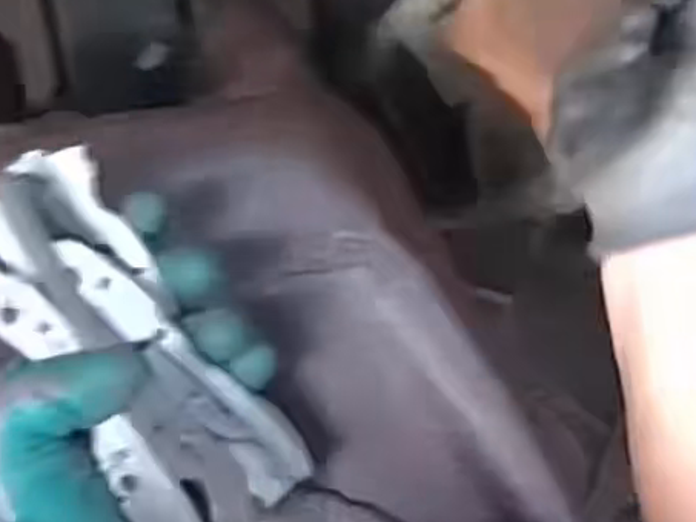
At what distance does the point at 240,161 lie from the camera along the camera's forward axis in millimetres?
425

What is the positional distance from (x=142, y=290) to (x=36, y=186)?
0.06 metres

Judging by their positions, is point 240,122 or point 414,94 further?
point 414,94

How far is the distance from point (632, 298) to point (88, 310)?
8.88 inches

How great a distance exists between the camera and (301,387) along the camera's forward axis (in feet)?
1.41

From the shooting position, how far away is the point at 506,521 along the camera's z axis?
0.42 m

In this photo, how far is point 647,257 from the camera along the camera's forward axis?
40.5 centimetres

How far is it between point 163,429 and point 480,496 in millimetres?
147

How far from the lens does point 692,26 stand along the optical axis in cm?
41.5

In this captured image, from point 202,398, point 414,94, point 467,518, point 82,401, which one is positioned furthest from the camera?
point 414,94

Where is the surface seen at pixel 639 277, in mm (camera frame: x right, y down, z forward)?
(119, 7, 406)

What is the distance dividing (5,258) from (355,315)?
15.7 cm

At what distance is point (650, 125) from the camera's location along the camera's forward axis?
1.335 ft

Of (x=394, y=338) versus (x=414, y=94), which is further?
(x=414, y=94)

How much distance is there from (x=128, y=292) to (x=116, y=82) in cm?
52.0

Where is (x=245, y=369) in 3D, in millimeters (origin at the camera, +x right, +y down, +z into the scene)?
(-44, 46, 393)

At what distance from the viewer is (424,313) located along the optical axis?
42.8 centimetres

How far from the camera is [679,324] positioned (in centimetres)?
39.8

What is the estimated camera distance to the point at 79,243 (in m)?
0.37

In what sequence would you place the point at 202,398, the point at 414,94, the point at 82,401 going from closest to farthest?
the point at 82,401 < the point at 202,398 < the point at 414,94

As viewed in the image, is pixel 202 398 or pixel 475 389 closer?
pixel 202 398

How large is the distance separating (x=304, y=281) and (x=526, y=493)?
0.13 metres

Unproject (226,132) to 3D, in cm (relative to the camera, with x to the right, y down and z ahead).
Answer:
(-5.8, -6.1, 44.4)
